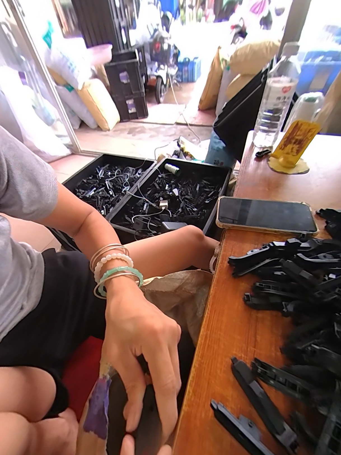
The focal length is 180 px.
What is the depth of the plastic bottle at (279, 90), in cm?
47.4
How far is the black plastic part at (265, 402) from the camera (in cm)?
18.4
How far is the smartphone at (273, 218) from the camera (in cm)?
34.9
